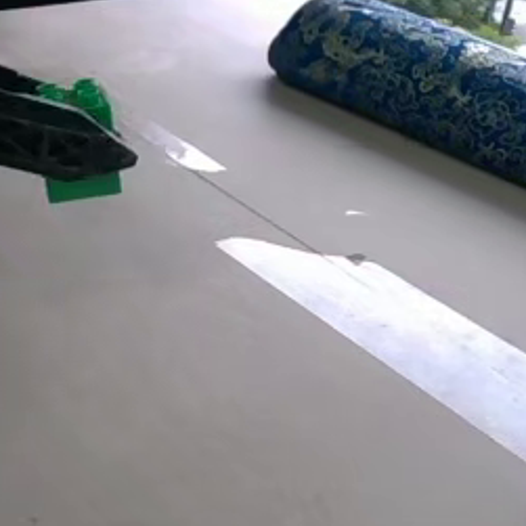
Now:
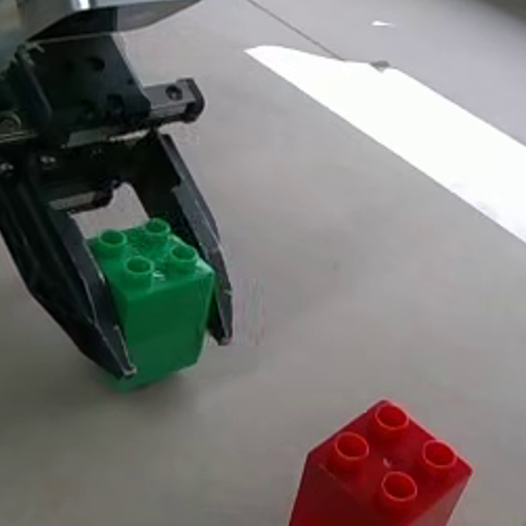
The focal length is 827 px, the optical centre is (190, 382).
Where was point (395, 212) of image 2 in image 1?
[381, 429]
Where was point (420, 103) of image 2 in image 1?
[400, 299]
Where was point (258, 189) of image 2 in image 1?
[228, 404]
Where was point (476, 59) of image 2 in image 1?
[456, 250]
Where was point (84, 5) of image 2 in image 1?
moved
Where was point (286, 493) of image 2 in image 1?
out of view
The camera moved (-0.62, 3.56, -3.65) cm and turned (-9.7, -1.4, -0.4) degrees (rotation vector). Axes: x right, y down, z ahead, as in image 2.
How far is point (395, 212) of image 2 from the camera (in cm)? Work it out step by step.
In image 1: (381, 429)
Lens distortion: small
With the camera's turn undone = (381, 429) rotated by (9.7, 1.4, 0.4) degrees = (404, 290)
Parallax in y = 290 - 212 = 78 px
Pixels from centre = 290 - 382 = -92 px
Depth = (focal length * move down - pixels from centre * move ahead) / parallax = (827 * 3.56 - (-92) * (-3.65)) / 78 = (2944.12 - 335.8) / 78 = 2608.32 / 78 = 33.4 cm
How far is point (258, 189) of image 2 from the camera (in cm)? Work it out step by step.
In image 1: (228, 404)
Lens distortion: small
With the camera's turn undone = (228, 404) rotated by (9.7, 1.4, 0.4) degrees = (249, 263)
Parallax in y = 263 - 189 = 74 px
Pixels from centre = 263 - 382 = -119 px
Depth = (focal length * move down - pixels from centre * move ahead) / parallax = (827 * 3.56 - (-119) * (-3.65)) / 74 = (2944.12 - 434.35) / 74 = 2509.77 / 74 = 33.9 cm
